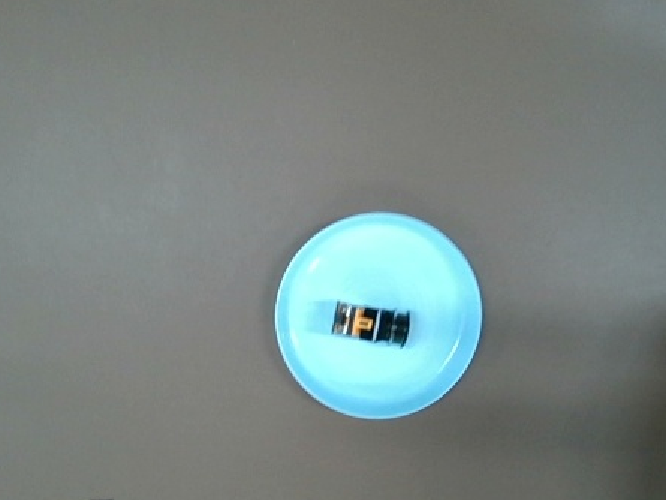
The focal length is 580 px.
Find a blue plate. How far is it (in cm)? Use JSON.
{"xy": [386, 261], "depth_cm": 53.5}
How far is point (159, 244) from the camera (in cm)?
53.9
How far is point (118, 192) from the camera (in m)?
0.535
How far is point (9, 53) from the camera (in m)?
0.526
